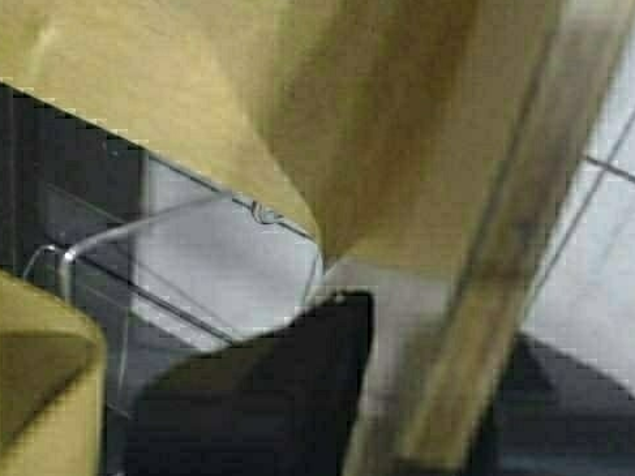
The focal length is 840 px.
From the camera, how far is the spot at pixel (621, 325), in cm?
About 96 cm from the camera.
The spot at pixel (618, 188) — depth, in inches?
The spot at pixel (618, 188) sits about 34 in away.
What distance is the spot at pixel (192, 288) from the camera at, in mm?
1256 mm from the camera.
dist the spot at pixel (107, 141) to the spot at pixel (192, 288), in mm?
It comes to 242 mm.
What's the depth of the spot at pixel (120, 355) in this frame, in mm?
Around 1417 mm.
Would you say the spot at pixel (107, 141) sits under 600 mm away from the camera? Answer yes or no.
No
